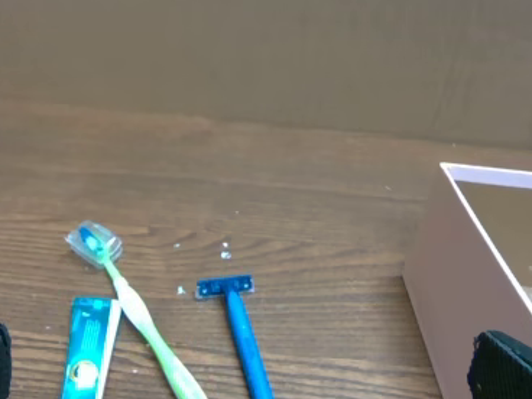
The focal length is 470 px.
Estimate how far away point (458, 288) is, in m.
0.28
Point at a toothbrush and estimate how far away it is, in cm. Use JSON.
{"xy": [93, 249], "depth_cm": 34.5}
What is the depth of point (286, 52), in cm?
57.1
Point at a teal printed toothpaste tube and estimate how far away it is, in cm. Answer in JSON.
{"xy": [96, 311], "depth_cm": 30.3}
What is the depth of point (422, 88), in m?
0.59
